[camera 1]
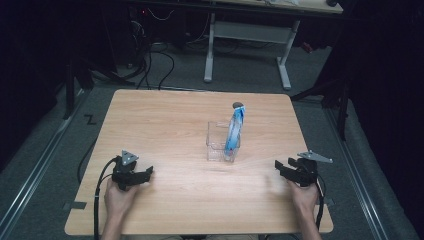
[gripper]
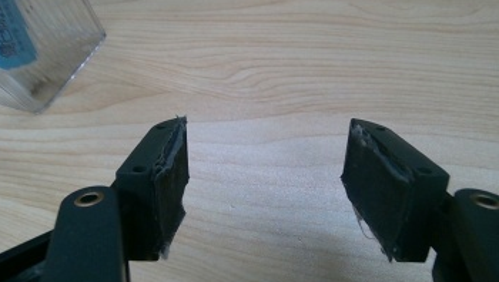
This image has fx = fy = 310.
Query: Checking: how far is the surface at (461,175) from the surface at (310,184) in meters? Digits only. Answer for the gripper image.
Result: 0.067
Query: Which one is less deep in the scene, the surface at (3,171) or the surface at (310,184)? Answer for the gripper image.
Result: surface at (310,184)
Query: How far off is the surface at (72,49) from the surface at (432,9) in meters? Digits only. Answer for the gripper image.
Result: 0.237
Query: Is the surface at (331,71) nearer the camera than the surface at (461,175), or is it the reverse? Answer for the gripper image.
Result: surface at (461,175)
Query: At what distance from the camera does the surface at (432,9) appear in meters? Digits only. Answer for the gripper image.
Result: 0.198
